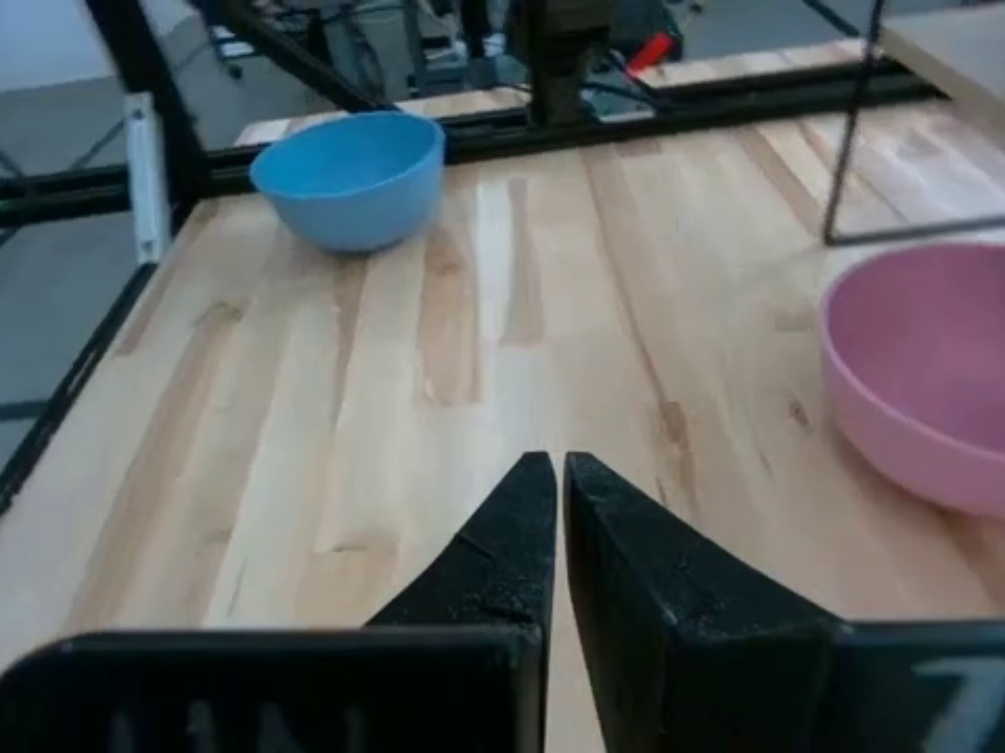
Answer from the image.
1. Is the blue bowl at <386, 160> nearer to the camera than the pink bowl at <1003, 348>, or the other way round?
The pink bowl
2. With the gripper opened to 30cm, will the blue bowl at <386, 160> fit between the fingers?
Yes
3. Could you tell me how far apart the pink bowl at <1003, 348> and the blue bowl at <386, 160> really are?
461mm
